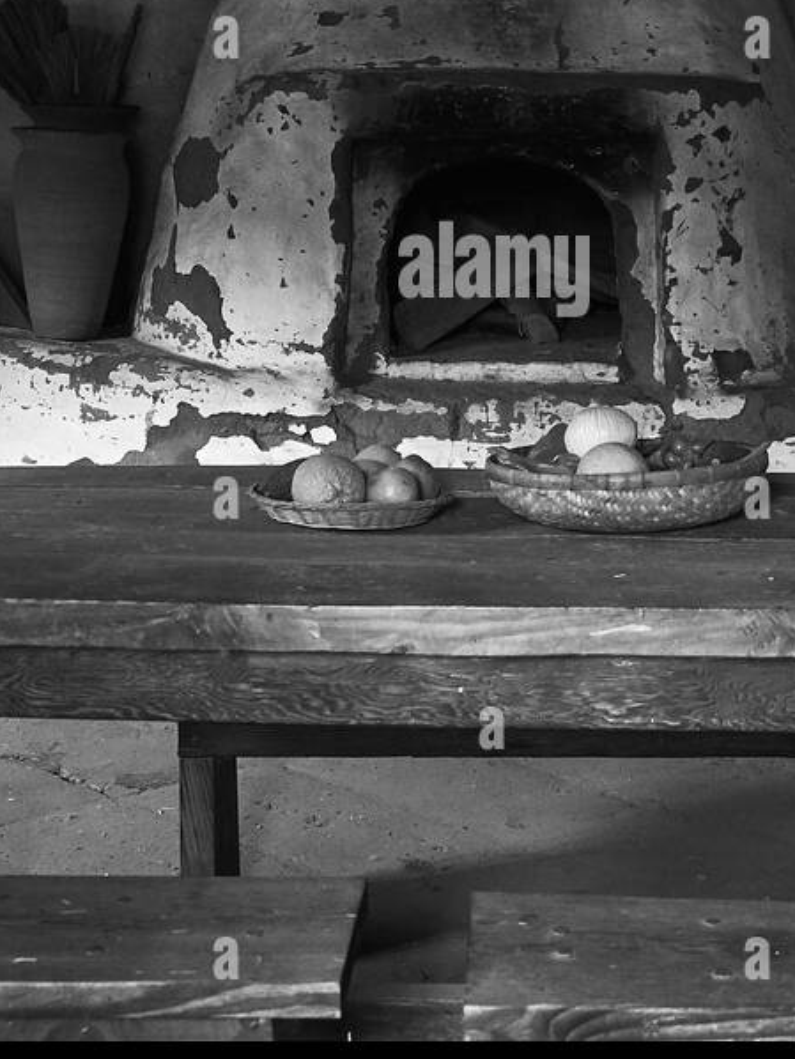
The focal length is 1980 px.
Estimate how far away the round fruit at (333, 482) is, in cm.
300.8
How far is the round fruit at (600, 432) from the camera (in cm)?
313.7
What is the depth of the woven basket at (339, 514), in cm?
299.6
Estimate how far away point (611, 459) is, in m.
2.977
